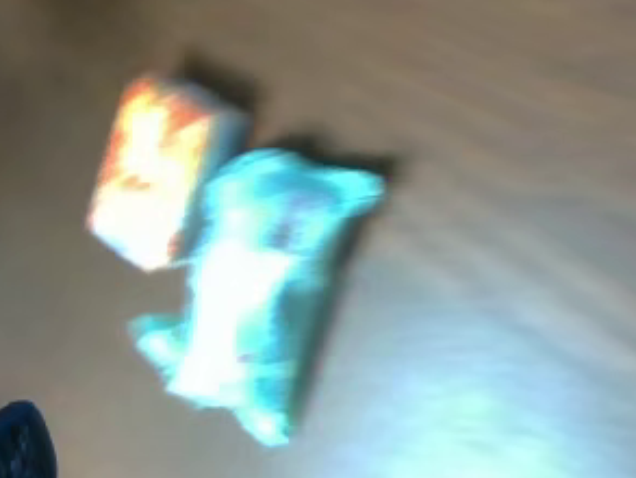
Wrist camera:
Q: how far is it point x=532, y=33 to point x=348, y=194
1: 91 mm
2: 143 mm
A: 1
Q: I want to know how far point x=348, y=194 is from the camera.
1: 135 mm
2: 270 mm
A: 2
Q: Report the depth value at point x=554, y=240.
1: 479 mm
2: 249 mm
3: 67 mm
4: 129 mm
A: 2
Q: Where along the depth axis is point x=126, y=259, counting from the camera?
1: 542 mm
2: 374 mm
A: 2
